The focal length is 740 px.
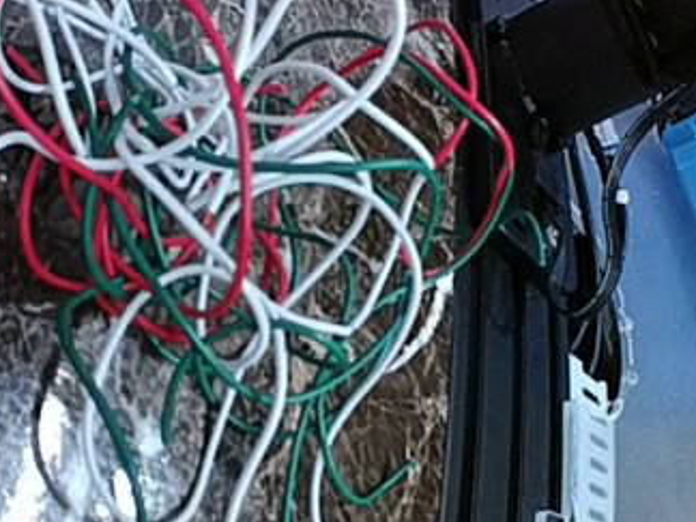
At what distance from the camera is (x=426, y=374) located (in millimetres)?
225

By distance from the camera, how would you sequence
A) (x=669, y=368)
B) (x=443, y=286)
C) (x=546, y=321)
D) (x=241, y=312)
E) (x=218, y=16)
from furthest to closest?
(x=669, y=368) → (x=546, y=321) → (x=443, y=286) → (x=218, y=16) → (x=241, y=312)

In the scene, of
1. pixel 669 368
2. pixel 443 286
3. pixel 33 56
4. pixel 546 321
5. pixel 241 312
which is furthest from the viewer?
pixel 669 368

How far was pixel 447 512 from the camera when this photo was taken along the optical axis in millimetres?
214

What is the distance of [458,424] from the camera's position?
0.231 m

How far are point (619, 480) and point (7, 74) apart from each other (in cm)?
29.5

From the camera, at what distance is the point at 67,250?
0.143 meters

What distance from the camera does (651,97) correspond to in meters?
0.306

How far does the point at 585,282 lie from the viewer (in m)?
0.333

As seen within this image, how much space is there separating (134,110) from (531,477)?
0.196 metres

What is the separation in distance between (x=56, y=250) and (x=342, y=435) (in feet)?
0.291

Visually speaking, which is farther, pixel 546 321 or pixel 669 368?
pixel 669 368

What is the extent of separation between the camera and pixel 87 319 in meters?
0.142

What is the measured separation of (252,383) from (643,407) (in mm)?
259

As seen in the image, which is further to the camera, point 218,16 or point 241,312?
point 218,16

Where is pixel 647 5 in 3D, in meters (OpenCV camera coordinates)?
(0.119, -0.094, 0.258)

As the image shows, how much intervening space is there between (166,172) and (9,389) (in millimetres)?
50

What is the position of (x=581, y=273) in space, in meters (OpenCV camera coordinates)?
(0.108, 0.007, 0.330)

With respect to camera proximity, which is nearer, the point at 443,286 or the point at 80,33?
the point at 80,33

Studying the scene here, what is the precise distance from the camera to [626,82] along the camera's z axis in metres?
0.289

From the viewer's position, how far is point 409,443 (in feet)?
0.686

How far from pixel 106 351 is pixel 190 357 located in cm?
2.4

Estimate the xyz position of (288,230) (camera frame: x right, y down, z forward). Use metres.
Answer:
(-0.016, -0.008, 0.195)
